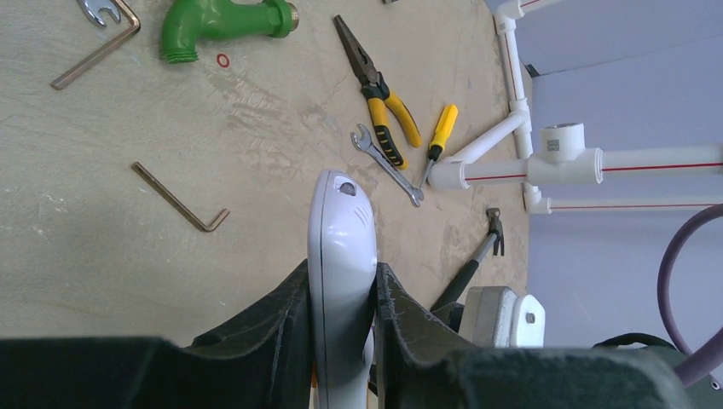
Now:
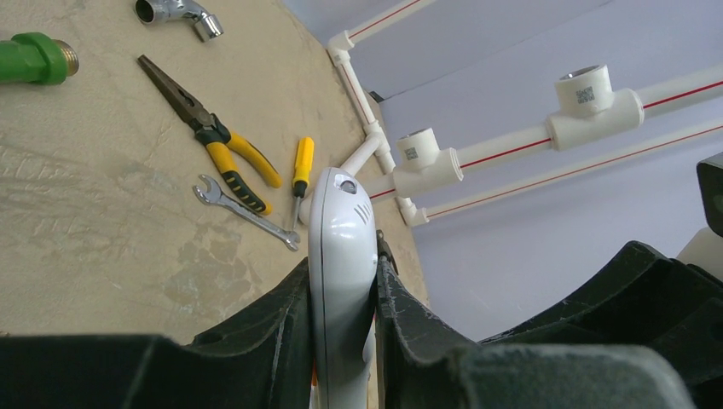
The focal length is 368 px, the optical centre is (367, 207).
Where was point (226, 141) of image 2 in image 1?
[384, 98]
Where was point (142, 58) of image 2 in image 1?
[337, 17]
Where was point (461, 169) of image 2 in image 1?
[603, 172]
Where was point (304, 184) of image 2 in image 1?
[440, 149]
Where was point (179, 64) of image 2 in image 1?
[362, 24]
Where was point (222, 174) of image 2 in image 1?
[375, 127]
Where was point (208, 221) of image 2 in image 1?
[356, 164]
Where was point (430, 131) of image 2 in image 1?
[580, 127]
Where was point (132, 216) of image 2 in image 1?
[307, 148]
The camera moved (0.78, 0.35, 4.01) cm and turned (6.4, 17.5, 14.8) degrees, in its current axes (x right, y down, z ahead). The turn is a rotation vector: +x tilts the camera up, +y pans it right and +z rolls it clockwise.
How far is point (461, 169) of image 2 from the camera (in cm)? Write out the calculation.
In image 1: (603, 172)
Lens distortion: small
With the camera's turn undone = (603, 172) rotated by (-6.4, -17.5, -14.8) degrees = (457, 177)
Disparity in y = 177 − 169 = 8 px, too small to triangulate
Estimated depth ≈ 34.0 cm
